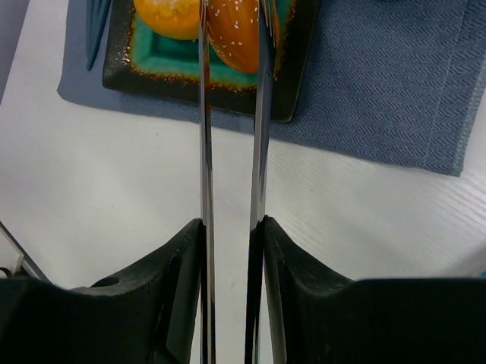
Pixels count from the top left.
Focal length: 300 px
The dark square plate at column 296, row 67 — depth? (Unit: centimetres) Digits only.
21.9
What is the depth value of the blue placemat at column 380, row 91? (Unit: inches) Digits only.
8.0
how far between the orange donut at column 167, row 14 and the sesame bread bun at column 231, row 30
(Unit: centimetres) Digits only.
9.1
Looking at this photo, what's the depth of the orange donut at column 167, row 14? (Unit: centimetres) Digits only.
23.8
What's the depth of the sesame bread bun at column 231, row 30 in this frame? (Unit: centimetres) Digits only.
17.8
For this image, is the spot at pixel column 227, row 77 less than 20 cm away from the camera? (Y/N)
N
